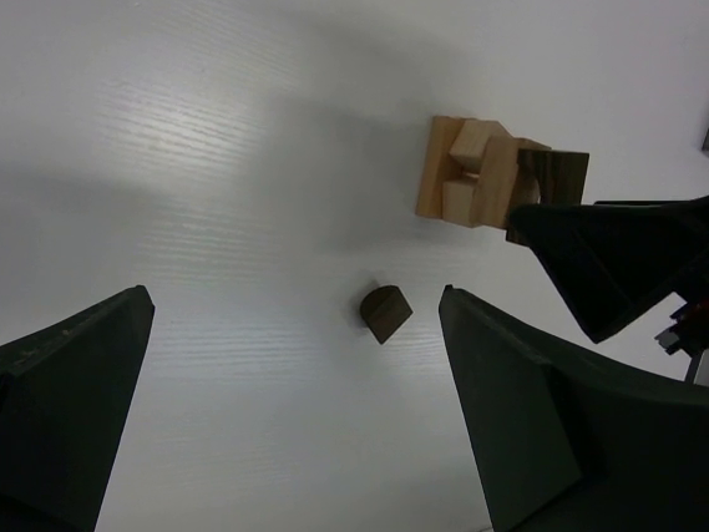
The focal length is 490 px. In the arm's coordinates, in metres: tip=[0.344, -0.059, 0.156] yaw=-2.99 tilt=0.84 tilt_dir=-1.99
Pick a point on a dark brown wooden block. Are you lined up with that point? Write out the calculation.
Dark brown wooden block: pixel (386, 309)
Where the gripper would land if it went straight down: (166, 226)
Error right in the image ≈ 0.149 m
Error up in the image ≈ -0.075 m
Image right, in the arm's axes = (cos(yaw), sin(yaw)) = (cos(-2.99), sin(-2.99)) = (-0.989, -0.151)
Image up, in the arm's axes = (-sin(yaw), cos(yaw)) = (0.151, -0.989)
Move = error right × image right + error up × image up = 0.149 × (-0.989, -0.151) + (-0.075) × (0.151, -0.989) = (-0.159, 0.052) m
New position = tip + move = (0.344, -0.059) + (-0.159, 0.052) = (0.185, -0.007) m
Length of the move = √((-0.159)² + 0.052²) = 0.167 m
Lined up (within 0.02 m)? 0.167 ≥ 0.02, so no
